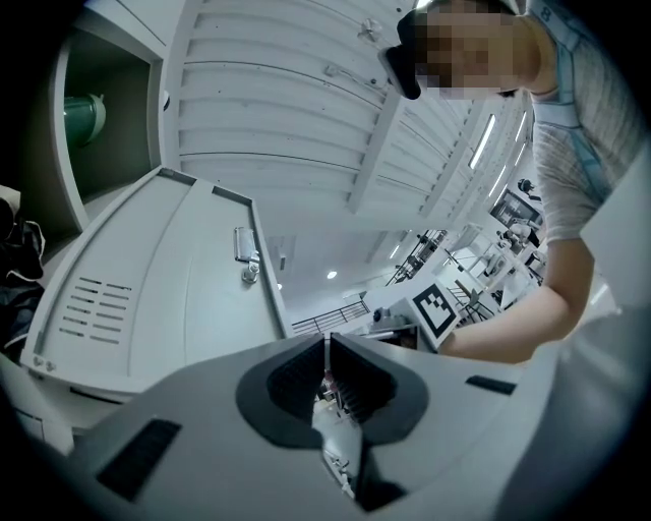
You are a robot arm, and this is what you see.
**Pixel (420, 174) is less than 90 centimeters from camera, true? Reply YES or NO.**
NO.

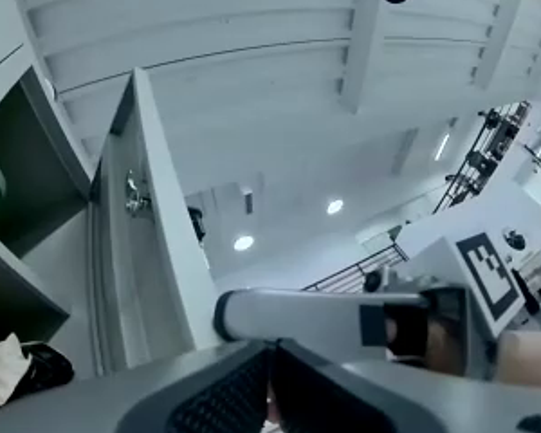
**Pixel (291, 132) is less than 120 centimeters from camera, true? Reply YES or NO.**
NO.

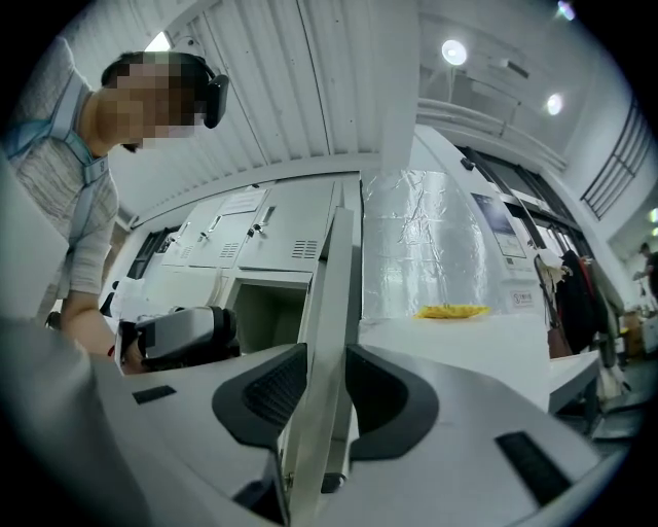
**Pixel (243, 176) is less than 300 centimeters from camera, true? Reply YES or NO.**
YES.

